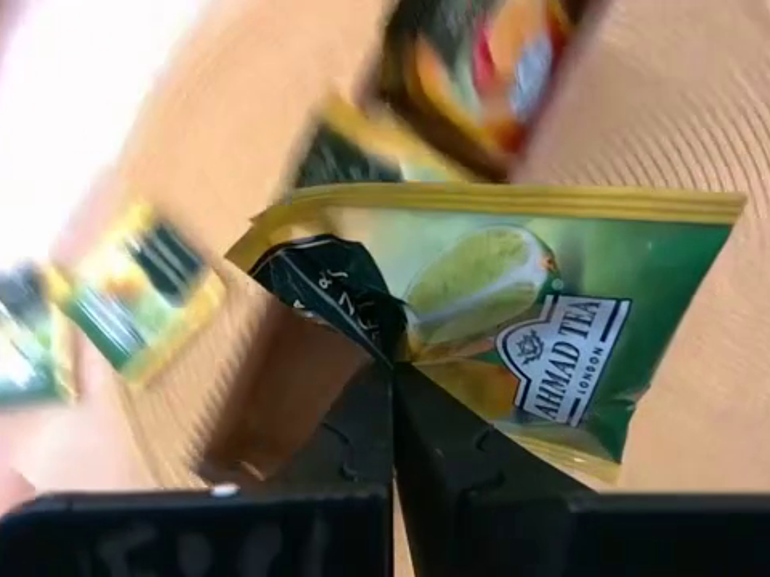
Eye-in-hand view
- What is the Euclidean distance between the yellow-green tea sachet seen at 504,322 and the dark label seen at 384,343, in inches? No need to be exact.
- 1 in
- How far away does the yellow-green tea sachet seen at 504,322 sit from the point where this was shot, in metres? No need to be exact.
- 0.10 m
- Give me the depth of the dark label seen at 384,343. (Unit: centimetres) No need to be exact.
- 11 cm
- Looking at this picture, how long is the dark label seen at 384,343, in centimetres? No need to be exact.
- 3 cm
